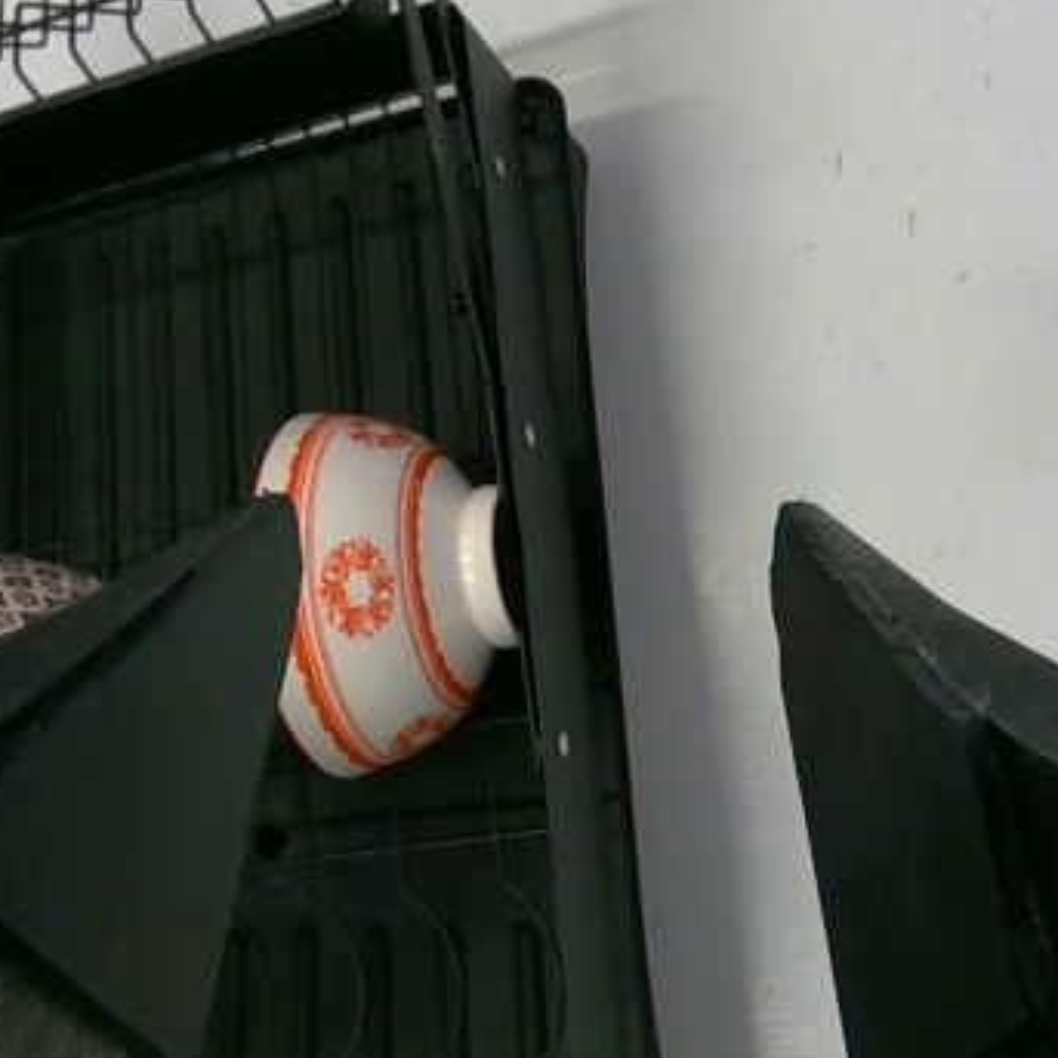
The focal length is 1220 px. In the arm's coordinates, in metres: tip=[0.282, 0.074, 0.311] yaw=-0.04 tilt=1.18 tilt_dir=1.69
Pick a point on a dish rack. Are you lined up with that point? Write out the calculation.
Dish rack: pixel (180, 171)
Where the gripper would land if it went straight down: (874, 653)
Gap right in the image ≈ -0.270 m
Gap up in the image ≈ 0.201 m
Image right, in the arm's axes = (cos(yaw), sin(yaw)) = (cos(-0.04), sin(-0.04)) = (0.999, -0.040)
Image up, in the arm's axes = (-sin(yaw), cos(yaw)) = (0.040, 0.999)
Move = gap right · image right + gap up · image up = -0.270 · (0.999, -0.040) + 0.201 · (0.040, 0.999) = (-0.262, 0.212) m
Target = tip + move = (0.282, 0.074) + (-0.262, 0.212) = (0.020, 0.286) m
Distance to move = √((-0.262)² + 0.212²) = 0.337 m
Lined up (within 0.02 m)? 0.337 ≥ 0.02, so no
